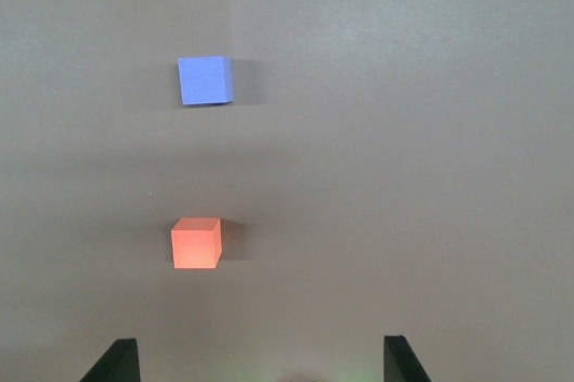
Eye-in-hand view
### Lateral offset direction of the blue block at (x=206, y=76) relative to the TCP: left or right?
left

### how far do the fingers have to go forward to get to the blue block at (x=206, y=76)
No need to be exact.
40 cm

